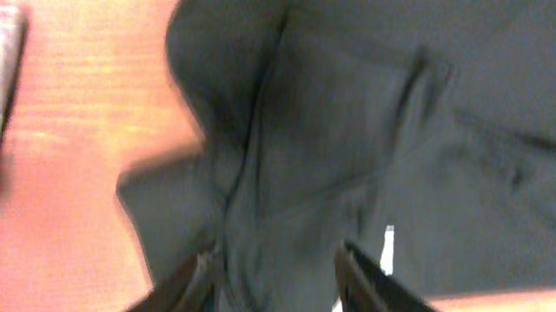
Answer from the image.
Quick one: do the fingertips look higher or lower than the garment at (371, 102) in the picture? The fingertips are lower in the picture.
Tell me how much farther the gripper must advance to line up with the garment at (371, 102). 0.161 m in the pointing direction.
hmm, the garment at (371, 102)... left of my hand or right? My answer: right.
